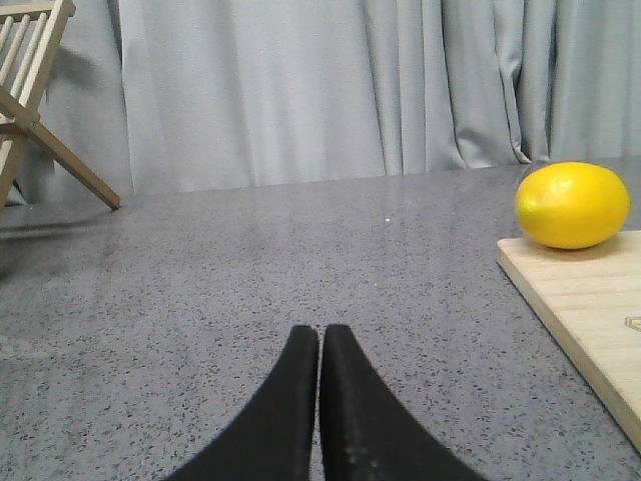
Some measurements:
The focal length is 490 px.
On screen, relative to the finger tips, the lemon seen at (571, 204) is higher.
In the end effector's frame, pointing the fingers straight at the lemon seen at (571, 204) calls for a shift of 17 cm to the right and 4 cm down.
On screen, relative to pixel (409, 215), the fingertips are lower.
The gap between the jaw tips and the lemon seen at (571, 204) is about 28 cm.
